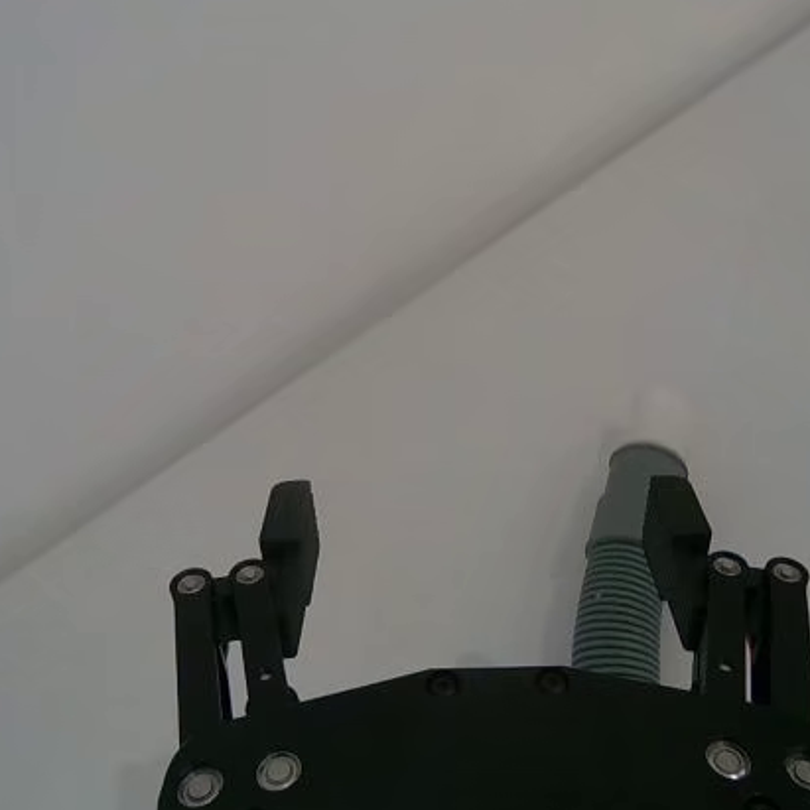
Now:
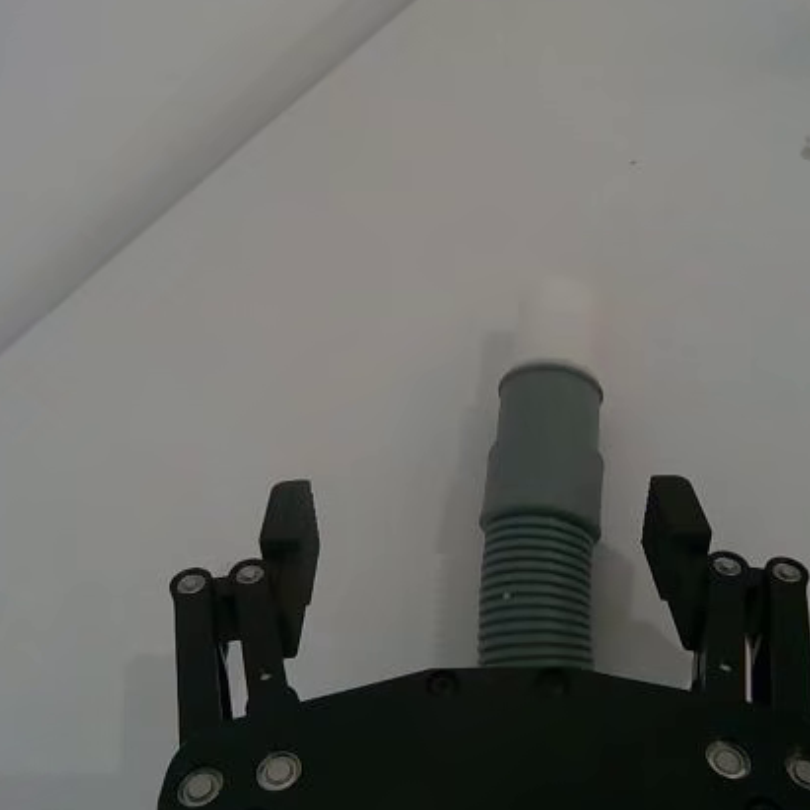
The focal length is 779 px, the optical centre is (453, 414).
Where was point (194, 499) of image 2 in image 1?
[377, 523]
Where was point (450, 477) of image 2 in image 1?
[564, 526]
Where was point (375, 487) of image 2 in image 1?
[508, 528]
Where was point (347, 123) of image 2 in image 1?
[516, 271]
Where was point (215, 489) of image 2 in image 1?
[393, 518]
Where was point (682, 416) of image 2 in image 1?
[747, 500]
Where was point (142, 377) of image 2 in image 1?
[348, 438]
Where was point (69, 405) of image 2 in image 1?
[294, 452]
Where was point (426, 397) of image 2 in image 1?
[553, 469]
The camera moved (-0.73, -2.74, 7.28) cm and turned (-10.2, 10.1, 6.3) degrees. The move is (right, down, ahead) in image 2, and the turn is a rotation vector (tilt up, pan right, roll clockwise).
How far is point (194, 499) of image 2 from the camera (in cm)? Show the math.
Match in image 1: (377, 523)
Lens distortion: small
Without the rotation = (377, 523) rotated by (10.2, -10.1, -6.3) degrees = (241, 400)
Disparity in y = 400 - 499 = -99 px
Pixels from centre = 400 - 414 = -14 px
Depth = (focal length × move down - pixels from centre × move ahead) / disparity = (779 × (-2.74) - (-14) × 7.28) / (-99) = (-2134.46 - (-101.92)) / (-99) = -2032.54 / (-99) = 20.5 cm
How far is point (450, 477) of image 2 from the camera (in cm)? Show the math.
Match in image 1: (564, 526)
Lens distortion: small
Without the rotation = (564, 526) rotated by (10.2, -10.1, -6.3) degrees = (429, 381)
Disparity in y = 381 - 477 = -96 px
Pixels from centre = 381 - 414 = -33 px
Depth = (focal length × move down - pixels from centre × move ahead) / disparity = (779 × (-2.74) - (-33) × 7.28) / (-96) = (-2134.46 - (-240.24)) / (-96) = -1894.22 / (-96) = 19.7 cm
